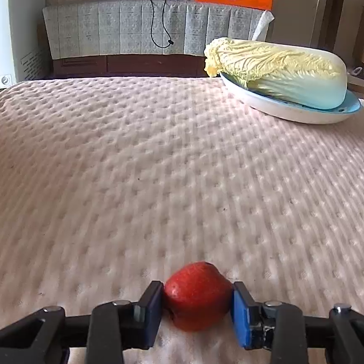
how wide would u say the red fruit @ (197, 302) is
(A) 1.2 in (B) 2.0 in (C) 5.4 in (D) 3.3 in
(A) 1.2 in
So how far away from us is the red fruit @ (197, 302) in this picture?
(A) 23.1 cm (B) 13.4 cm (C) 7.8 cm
(B) 13.4 cm
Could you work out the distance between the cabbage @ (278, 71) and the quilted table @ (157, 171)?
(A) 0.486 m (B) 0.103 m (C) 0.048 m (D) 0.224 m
(D) 0.224 m
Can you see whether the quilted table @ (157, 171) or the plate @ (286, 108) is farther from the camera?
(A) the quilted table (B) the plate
(B) the plate
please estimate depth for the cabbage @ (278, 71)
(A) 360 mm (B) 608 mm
(A) 360 mm
